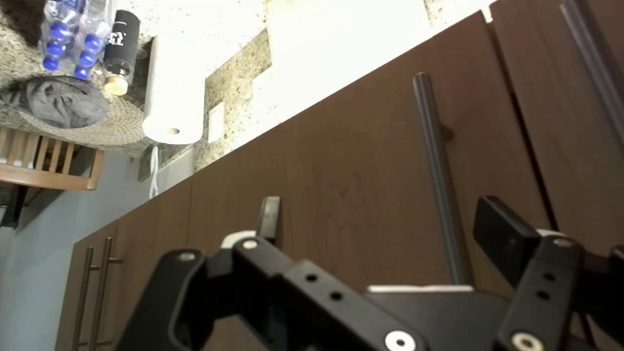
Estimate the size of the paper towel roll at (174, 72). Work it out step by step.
Physical size ≈ 32.5 cm
Opposite edges: (171, 144), (177, 33)
Size in the image = √((177 - 171)² + (144 - 33)²) = 111 px
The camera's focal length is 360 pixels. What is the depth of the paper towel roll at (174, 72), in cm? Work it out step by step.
Distance = focal length · physical size / size in the image = 360 · 32.5 / 111 = 105.4 cm
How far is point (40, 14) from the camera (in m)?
0.94
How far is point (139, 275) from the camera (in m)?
0.57
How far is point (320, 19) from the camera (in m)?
0.79
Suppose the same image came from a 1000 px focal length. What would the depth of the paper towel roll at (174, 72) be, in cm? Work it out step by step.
Distance = focal length · physical size / size in the image = 1000 · 32.5 / 111 = 292.8 cm
